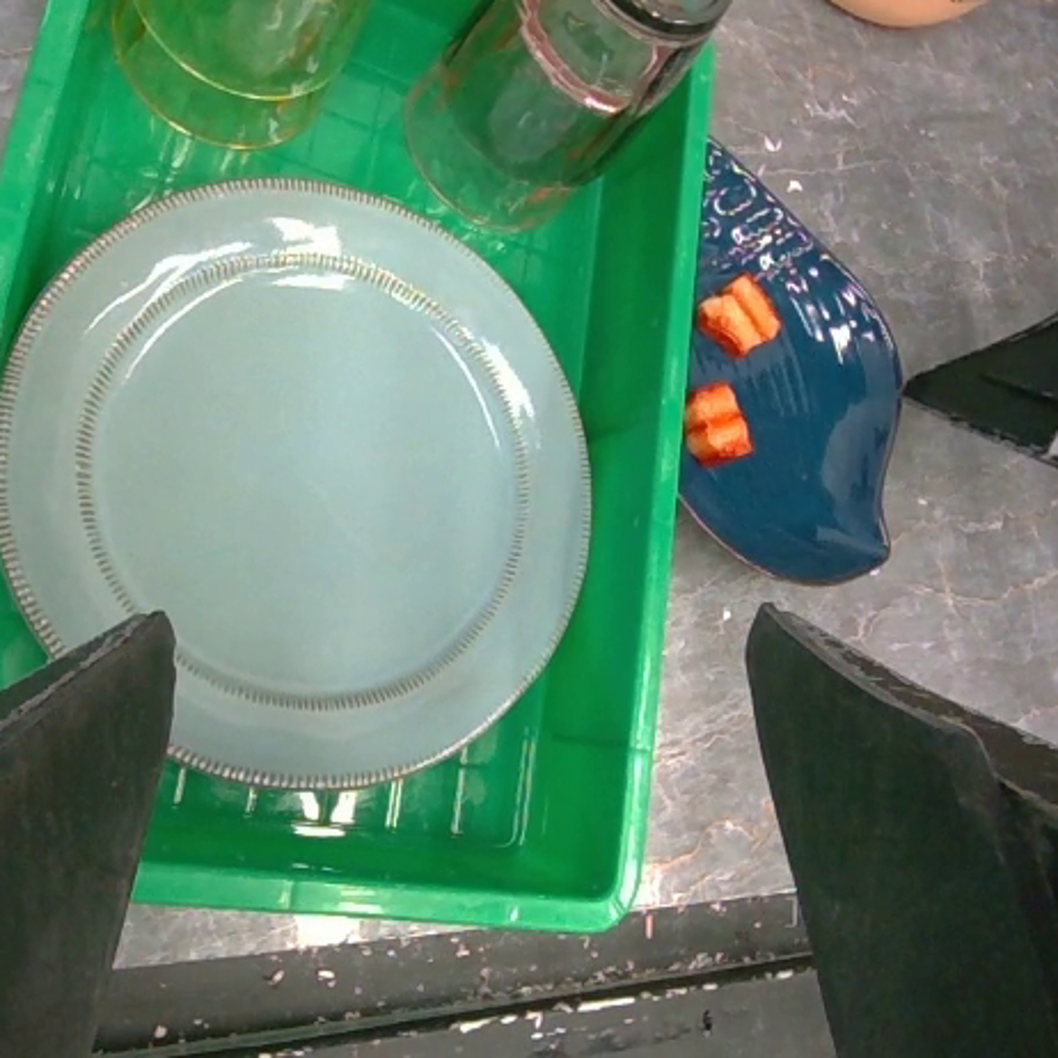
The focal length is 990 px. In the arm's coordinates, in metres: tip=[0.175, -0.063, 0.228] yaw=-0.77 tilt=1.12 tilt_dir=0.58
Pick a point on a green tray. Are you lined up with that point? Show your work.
Green tray: pixel (491, 841)
Spot straight below the gripper: (211, 676)
Error right in the picture: about 0.112 m
Error up in the picture: about -0.060 m
Picture right, in the arm's axes = (cos(yaw), sin(yaw)) = (cos(-0.77), sin(-0.77)) = (0.718, -0.696)
Picture up, in the arm's axes = (-sin(yaw), cos(yaw)) = (0.696, 0.718)
Move = error right * picture right + error up * picture up = 0.112 * (0.718, -0.696) + (-0.060) * (0.696, 0.718) = (0.039, -0.121) m
Goal = tip + move = (0.175, -0.063) + (0.039, -0.121) = (0.214, -0.184) m
Length of the move = sqrt(0.039^2 + (-0.121)^2) = 0.127 m
Lined up (within 0.02 m)? 0.127 >= 0.02, so no
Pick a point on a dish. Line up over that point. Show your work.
Dish: pixel (287, 452)
Spot straight below the gripper: (211, 676)
Error right in the picture: about 0.023 m
Error up in the picture: about 0.081 m
Picture right, in the arm's axes = (cos(yaw), sin(yaw)) = (cos(-0.77), sin(-0.77)) = (0.718, -0.696)
Picture up, in the arm's axes = (-sin(yaw), cos(yaw)) = (0.696, 0.718)
Move = error right * picture right + error up * picture up = 0.023 * (0.718, -0.696) + 0.081 * (0.696, 0.718) = (0.073, 0.042) m
Goal = tip + move = (0.175, -0.063) + (0.073, 0.042) = (0.248, -0.021) m
Length of the move = sqrt(0.073^2 + 0.042^2) = 0.084 m
Lined up already (within 0.02 m)? 0.084 >= 0.02, so no
